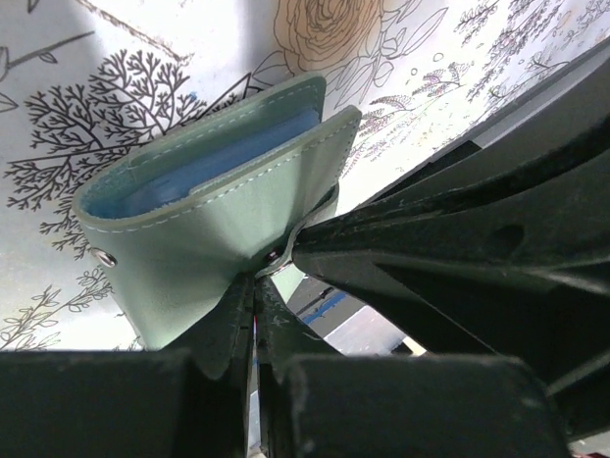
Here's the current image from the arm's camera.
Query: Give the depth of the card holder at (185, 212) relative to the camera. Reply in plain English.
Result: The card holder at (185, 212) sits 9.8 cm from the camera.
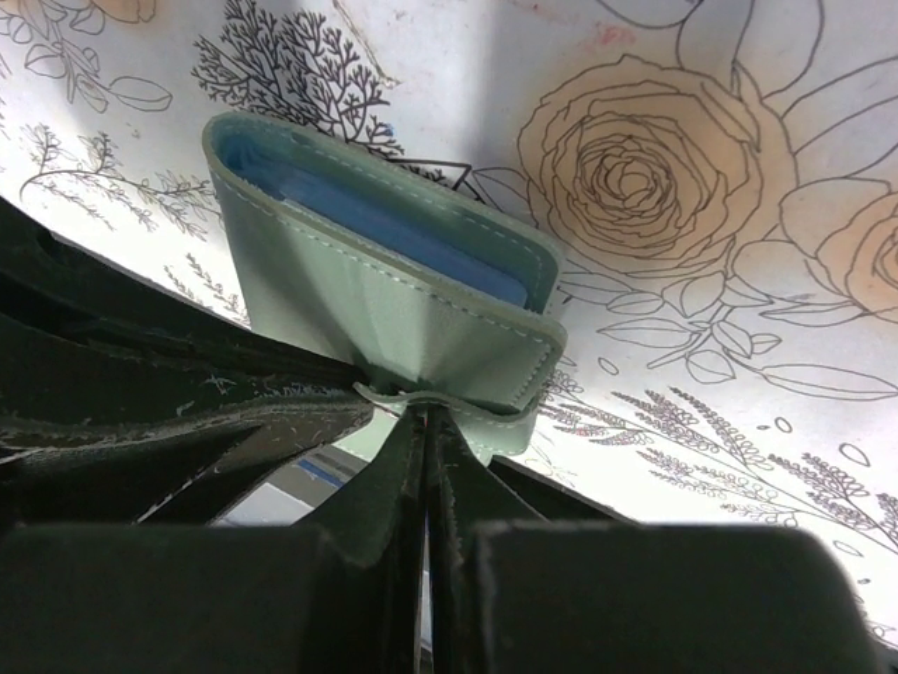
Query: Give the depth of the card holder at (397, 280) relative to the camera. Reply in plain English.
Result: The card holder at (397, 280) sits 11.5 cm from the camera.
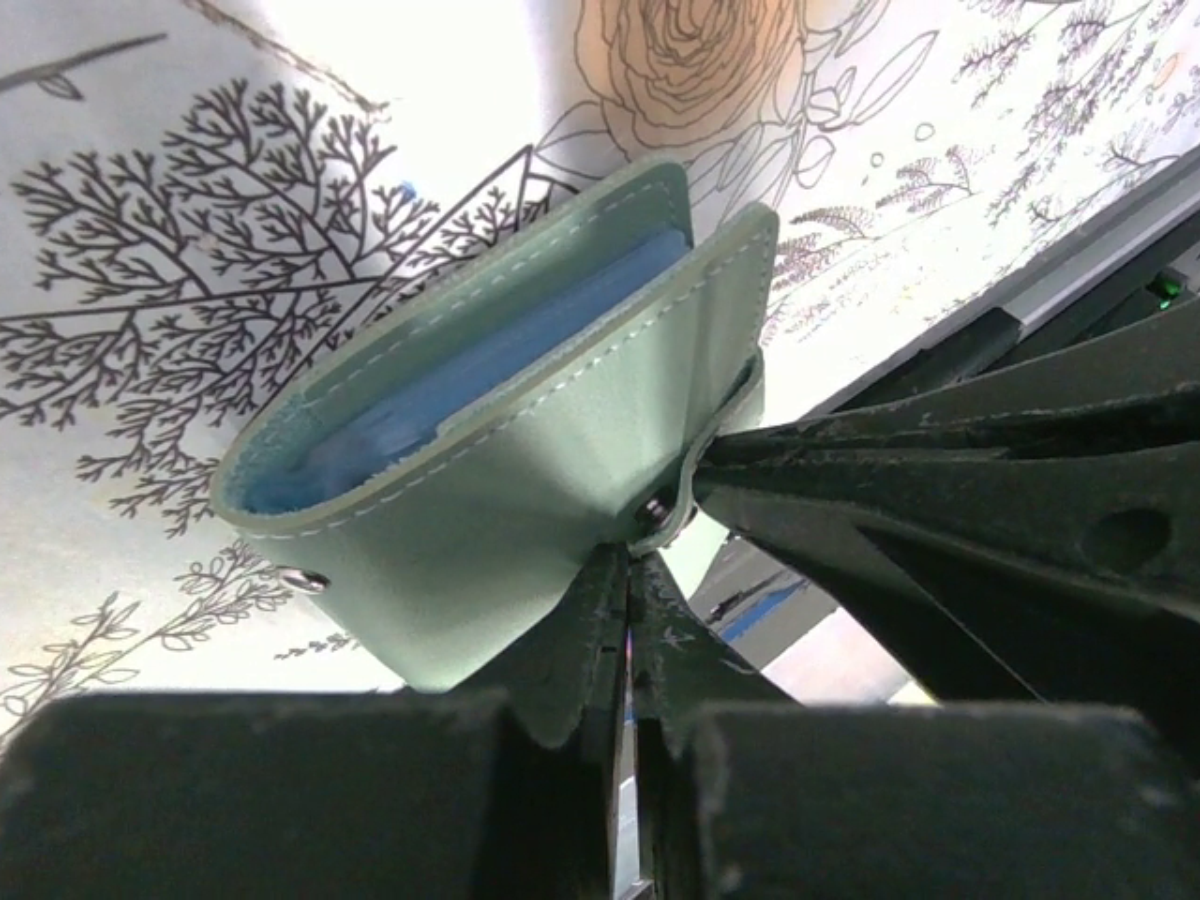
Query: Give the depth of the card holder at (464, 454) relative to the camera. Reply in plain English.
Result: The card holder at (464, 454) sits 9.9 cm from the camera.
